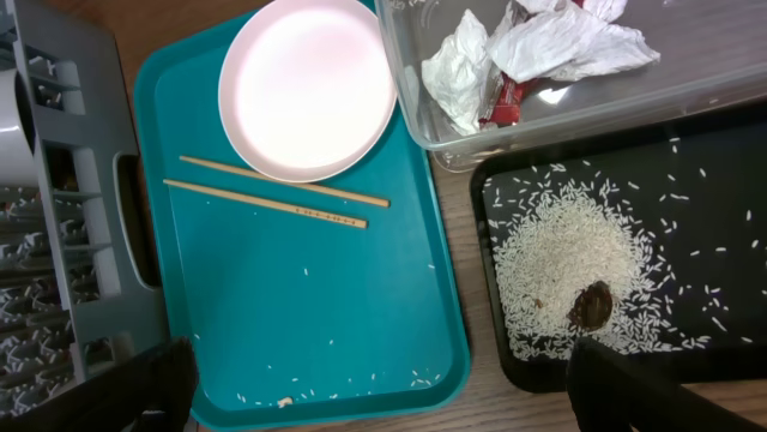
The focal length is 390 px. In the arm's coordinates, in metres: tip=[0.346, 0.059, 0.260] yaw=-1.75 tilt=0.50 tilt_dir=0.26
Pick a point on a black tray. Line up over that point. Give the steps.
Black tray: at (723, 136)
Going straight down, the gripper lands at: (447, 261)
Gap right in the picture ≈ 0.211 m
Gap up in the picture ≈ 0.101 m
Picture right, in the arm's axes = (cos(yaw), sin(yaw)) = (cos(-1.75), sin(-1.75)) = (-0.178, -0.984)
Picture up, in the arm's axes = (-sin(yaw), cos(yaw)) = (0.984, -0.178)
Move = gap right × picture right + gap up × picture up = 0.211 × (-0.178, -0.984) + 0.101 × (0.984, -0.178) = (0.062, -0.226) m
Goal = tip + move = (0.346, 0.059) + (0.062, -0.226) = (0.408, -0.167) m
Length of the move = √(0.062² + (-0.226)²) = 0.234 m
Lined up before moving (within 0.02 m)? 0.234 ≥ 0.02, so no
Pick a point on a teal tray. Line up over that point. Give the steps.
Teal tray: at (313, 301)
Going straight down, the gripper lands at: (447, 261)
Gap right in the picture ≈ -0.133 m
Gap up in the picture ≈ -0.045 m
Picture right, in the arm's axes = (cos(yaw), sin(yaw)) = (cos(-1.75), sin(-1.75)) = (-0.178, -0.984)
Picture up, in the arm's axes = (-sin(yaw), cos(yaw)) = (0.984, -0.178)
Move = gap right × picture right + gap up × picture up = -0.133 × (-0.178, -0.984) + (-0.045) × (0.984, -0.178) = (-0.021, 0.139) m
Goal = tip + move = (0.346, 0.059) + (-0.021, 0.139) = (0.325, 0.198) m
Length of the move = √((-0.021)² + 0.139²) = 0.141 m
Lined up before moving (within 0.02 m)? 0.141 ≥ 0.02, so no
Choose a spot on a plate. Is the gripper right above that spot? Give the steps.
Plate: at (307, 95)
Going straight down, the gripper lands at: (447, 261)
Gap right in the picture ≈ -0.141 m
Gap up in the picture ≈ 0.160 m
Picture right, in the arm's axes = (cos(yaw), sin(yaw)) = (cos(-1.75), sin(-1.75)) = (-0.178, -0.984)
Picture up, in the arm's axes = (-sin(yaw), cos(yaw)) = (0.984, -0.178)
Move = gap right × picture right + gap up × picture up = -0.141 × (-0.178, -0.984) + 0.160 × (0.984, -0.178) = (0.183, 0.110) m
Goal = tip + move = (0.346, 0.059) + (0.183, 0.110) = (0.529, 0.169) m
Length of the move = √(0.183² + 0.110²) = 0.214 m
Lined up (within 0.02 m)? 0.214 ≥ 0.02, so no
